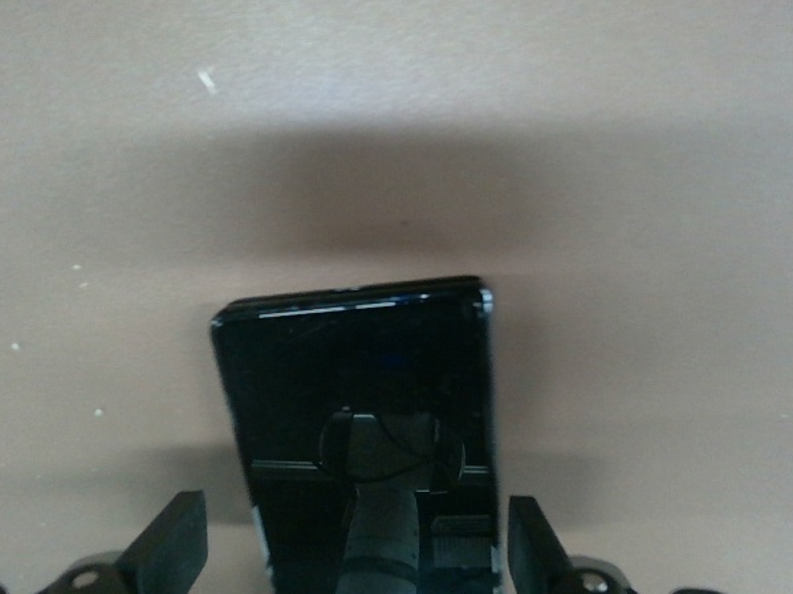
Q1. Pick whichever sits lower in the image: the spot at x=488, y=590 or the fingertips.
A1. In the image, the spot at x=488, y=590 appears lower than the fingertips.

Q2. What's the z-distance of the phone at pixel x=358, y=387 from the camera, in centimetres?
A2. Around 13.2 centimetres.

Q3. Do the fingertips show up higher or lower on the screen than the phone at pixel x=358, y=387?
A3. In the camera image, the fingertips appear lower than the phone at pixel x=358, y=387.

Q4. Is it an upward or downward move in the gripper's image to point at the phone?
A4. It's up.

